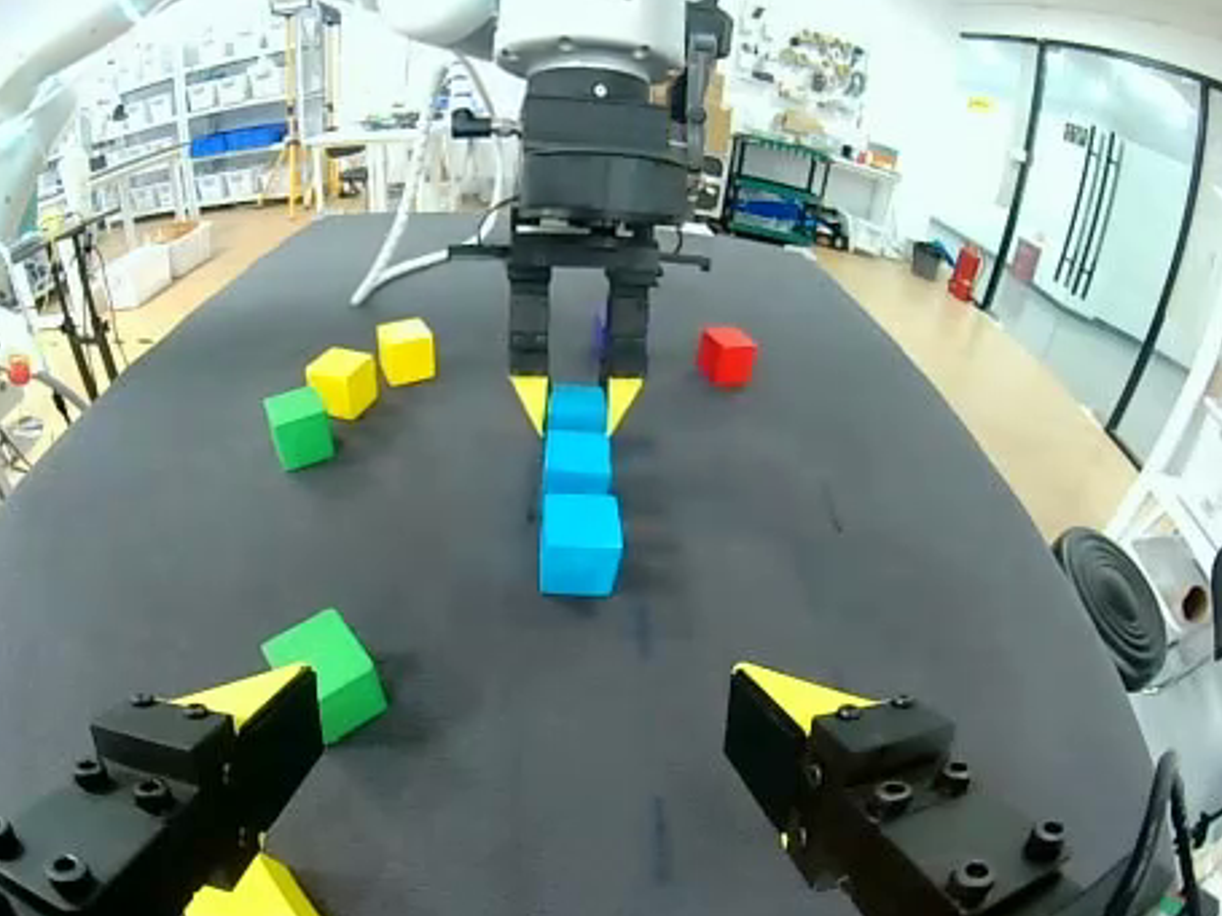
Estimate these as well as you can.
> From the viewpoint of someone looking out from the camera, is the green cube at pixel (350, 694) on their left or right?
left
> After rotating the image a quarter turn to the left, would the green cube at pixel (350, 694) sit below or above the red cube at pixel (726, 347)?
below
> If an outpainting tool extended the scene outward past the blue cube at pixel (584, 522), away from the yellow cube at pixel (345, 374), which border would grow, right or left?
right
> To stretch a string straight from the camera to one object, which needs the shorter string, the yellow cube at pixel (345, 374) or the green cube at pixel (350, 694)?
the green cube
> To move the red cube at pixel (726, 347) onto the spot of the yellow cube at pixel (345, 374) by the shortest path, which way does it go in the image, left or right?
left
